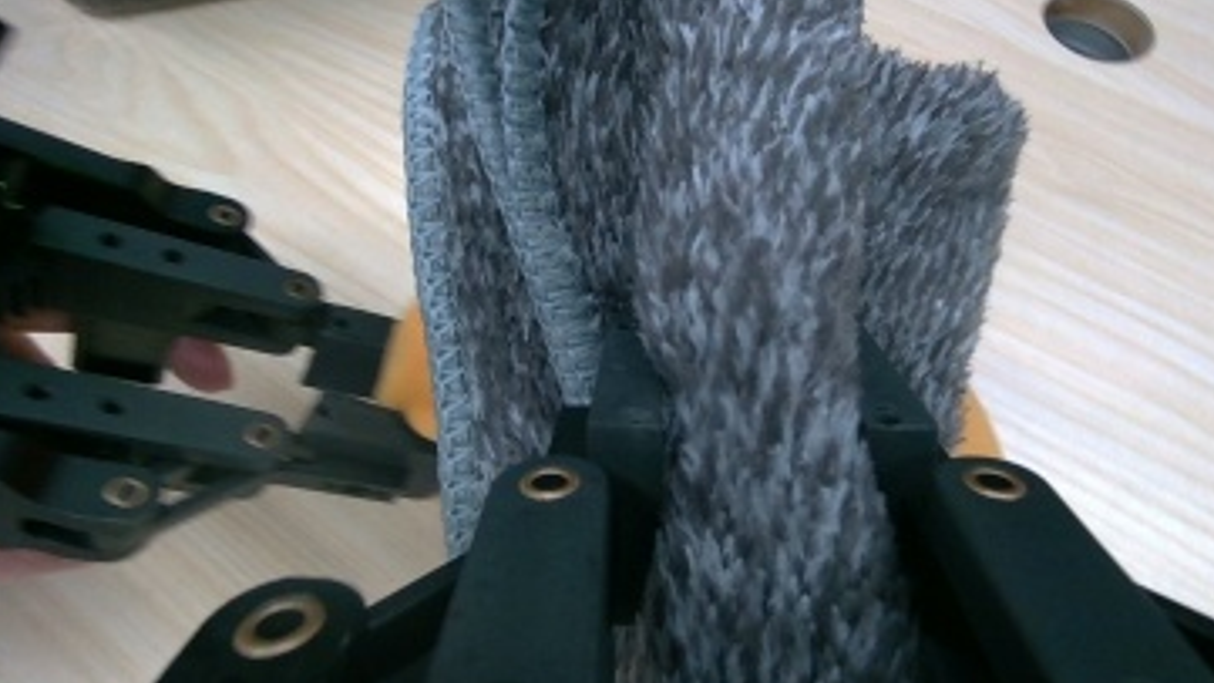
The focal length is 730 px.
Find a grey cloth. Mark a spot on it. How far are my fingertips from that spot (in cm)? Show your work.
Where the fingertips would meet: at (725, 362), depth ≈ 11.2 cm
Grey cloth: at (748, 254), depth ≈ 7.9 cm
Ahead = object depth − fingertip depth = 7.9 − 11.2 = -3.3 cm
Right of the fingertips ≈ 0.0 cm
Down from the fingertips ≈ -1.4 cm
Straight-line distance = √(ahead² + right² + down²) = √((-3.3)² + 0.0² + (-1.4)²) = 3.6 cm
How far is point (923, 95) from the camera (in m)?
0.121
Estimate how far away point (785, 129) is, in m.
0.081
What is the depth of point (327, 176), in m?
0.280
